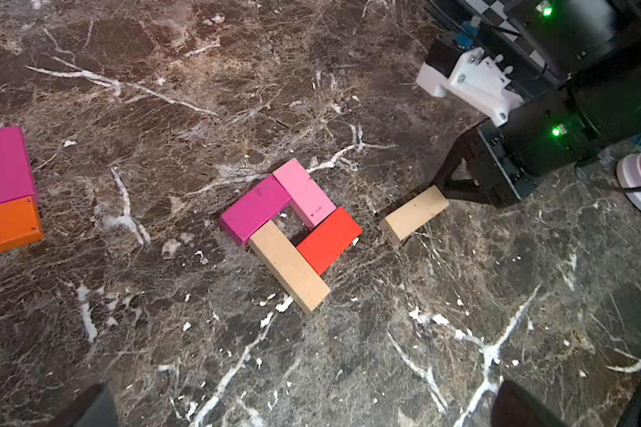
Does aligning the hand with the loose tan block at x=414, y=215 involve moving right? yes
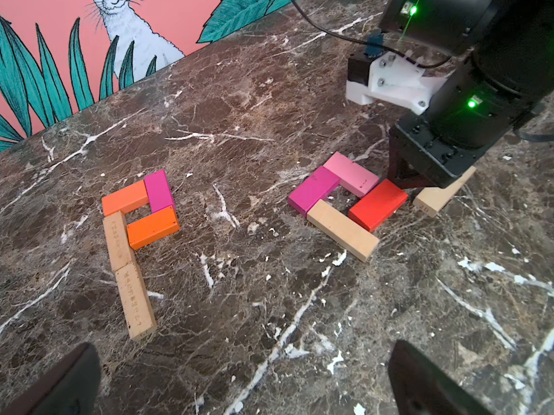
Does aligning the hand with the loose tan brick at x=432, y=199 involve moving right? yes
